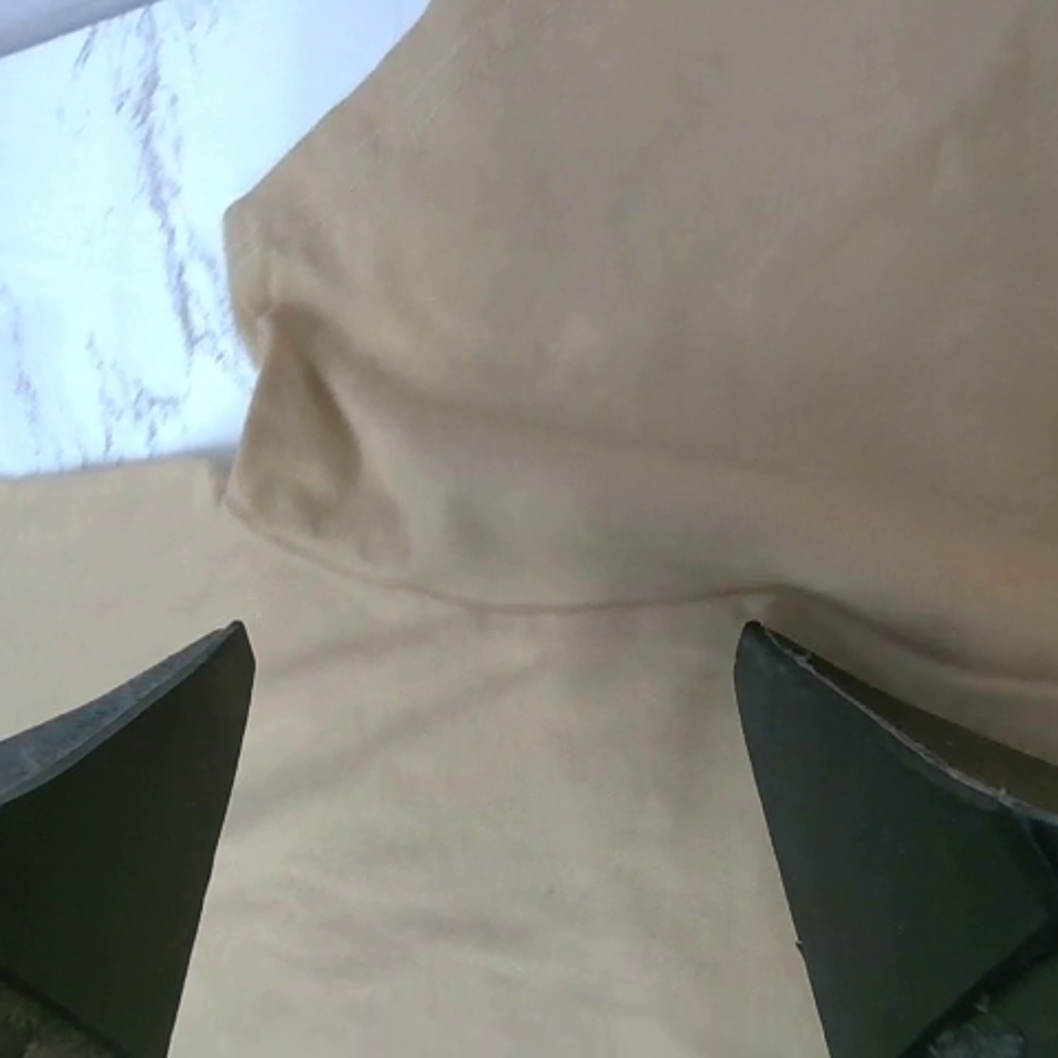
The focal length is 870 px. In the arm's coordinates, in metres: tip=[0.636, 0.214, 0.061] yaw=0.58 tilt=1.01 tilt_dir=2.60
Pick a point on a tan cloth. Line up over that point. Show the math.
Tan cloth: pixel (666, 320)
Where the gripper would land: (590, 631)
Error right in the image ≈ 0.019 m
Error up in the image ≈ 0.060 m
Image right, in the arm's axes = (cos(yaw), sin(yaw)) = (cos(0.58), sin(0.58)) = (0.836, 0.548)
Image up, in the arm's axes = (-sin(yaw), cos(yaw)) = (-0.548, 0.836)
Move = error right * image right + error up * image up = 0.019 * (0.836, 0.548) + 0.060 * (-0.548, 0.836) = (-0.017, 0.061) m
New position = tip + move = (0.636, 0.214) + (-0.017, 0.061) = (0.619, 0.275) m
Length of the move = sqrt((-0.017)^2 + 0.061^2) = 0.063 m
Lined up to begin with (within 0.02 m)? 0.063 >= 0.02, so no
